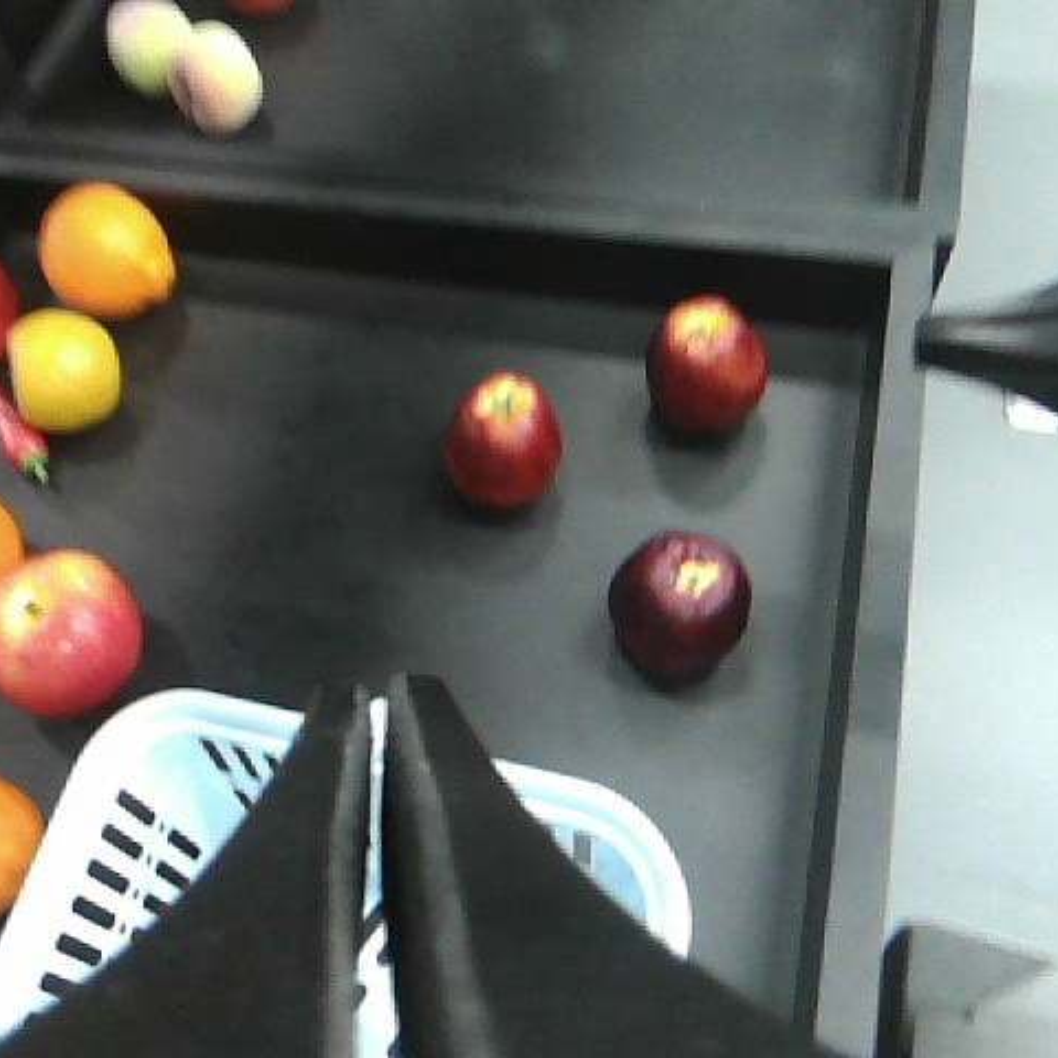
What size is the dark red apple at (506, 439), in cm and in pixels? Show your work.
Real span ≈ 8.3 cm
Opposite edges: (476, 500), (535, 382)
Apparent span = √((535 − 476)² + (500 − 382)²) = 132 px
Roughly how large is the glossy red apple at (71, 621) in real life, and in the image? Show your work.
Real span ≈ 9.3 cm
Opposite edges: (1, 693), (117, 576)
Apparent span = √((117 − 1)² + (693 − 576)²) = 165 px
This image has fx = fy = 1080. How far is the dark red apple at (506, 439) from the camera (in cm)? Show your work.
Depth = focal length × real span ÷ apparent span = 1080 × 8.3 ÷ 132 = 67.9 cm
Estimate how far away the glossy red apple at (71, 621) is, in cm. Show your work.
Depth = focal length × real span ÷ apparent span = 1080 × 9.3 ÷ 165 = 60.9 cm
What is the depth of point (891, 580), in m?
0.568
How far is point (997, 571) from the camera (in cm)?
124.4
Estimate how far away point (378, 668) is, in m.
0.669
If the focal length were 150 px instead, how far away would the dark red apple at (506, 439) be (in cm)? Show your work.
Depth = focal length × real span ÷ apparent span = 150 × 8.3 ÷ 132 = 9.4 cm
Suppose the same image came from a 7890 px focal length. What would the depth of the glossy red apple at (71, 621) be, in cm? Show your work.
Depth = focal length × real span ÷ apparent span = 7890 × 9.3 ÷ 165 = 444.7 cm
